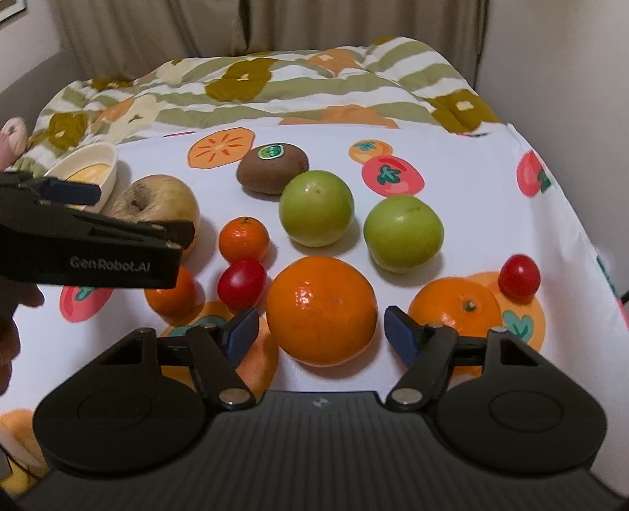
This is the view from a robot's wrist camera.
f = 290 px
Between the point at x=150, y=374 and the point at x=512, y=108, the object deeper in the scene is the point at x=512, y=108.
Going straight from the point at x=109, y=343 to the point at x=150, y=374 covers 7 in.
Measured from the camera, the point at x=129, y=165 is 12 in away.
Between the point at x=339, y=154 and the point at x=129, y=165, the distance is 11 in.
